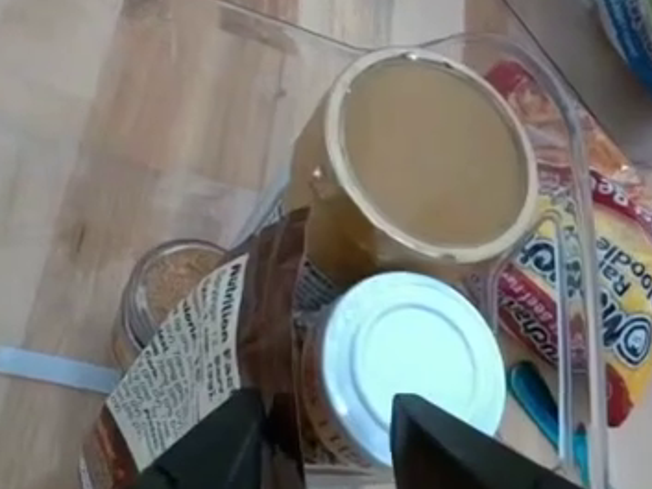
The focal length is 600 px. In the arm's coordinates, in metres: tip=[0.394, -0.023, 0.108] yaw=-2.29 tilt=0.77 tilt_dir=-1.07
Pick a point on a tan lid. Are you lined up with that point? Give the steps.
Tan lid: pixel (418, 150)
Where the gripper would land if it went straight down: (296, 431)
Error right in the image ≈ 0.026 m
Error up in the image ≈ 0.067 m
Image right, in the arm's axes = (cos(yaw), sin(yaw)) = (cos(-2.29), sin(-2.29)) = (-0.659, -0.752)
Image up, in the arm's axes = (-sin(yaw), cos(yaw)) = (0.752, -0.659)
Move = error right × image right + error up × image up = 0.026 × (-0.659, -0.752) + 0.067 × (0.752, -0.659) = (0.033, -0.064) m
New position = tip + move = (0.394, -0.023) + (0.033, -0.064) = (0.427, -0.087) m
Length of the move = √(0.033² + (-0.064)²) = 0.072 m
Lined up (within 0.02 m)? 0.072 ≥ 0.02, so no
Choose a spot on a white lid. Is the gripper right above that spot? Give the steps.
White lid: pixel (412, 364)
Where the gripper would land if it went straight down: (296, 431)
Error right in the image ≈ 0.022 m
Error up in the image ≈ 0.014 m
Image right, in the arm's axes = (cos(yaw), sin(yaw)) = (cos(-2.29), sin(-2.29)) = (-0.659, -0.752)
Image up, in the arm's axes = (-sin(yaw), cos(yaw)) = (0.752, -0.659)
Move = error right × image right + error up × image up = 0.022 × (-0.659, -0.752) + 0.014 × (0.752, -0.659) = (-0.004, -0.026) m
New position = tip + move = (0.394, -0.023) + (-0.004, -0.026) = (0.390, -0.049) m
Length of the move = √((-0.004)² + (-0.026)²) = 0.026 m
Lined up (within 0.02 m)? 0.026 ≥ 0.02, so no
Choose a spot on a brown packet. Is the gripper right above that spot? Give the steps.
Brown packet: pixel (270, 331)
Where the gripper would land if it went straight down: (296, 431)
Error right in the image ≈ -0.011 m
Error up in the image ≈ 0.017 m
Image right, in the arm's axes = (cos(yaw), sin(yaw)) = (cos(-2.29), sin(-2.29)) = (-0.659, -0.752)
Image up, in the arm's axes = (-sin(yaw), cos(yaw)) = (0.752, -0.659)
Move = error right × image right + error up × image up = -0.011 × (-0.659, -0.752) + 0.017 × (0.752, -0.659) = (0.020, -0.003) m
New position = tip + move = (0.394, -0.023) + (0.020, -0.003) = (0.414, -0.026) m
Length of the move = √(0.020² + (-0.003)²) = 0.02022 m
Lined up (within 0.02 m)? 0.02022 ≥ 0.02, so no
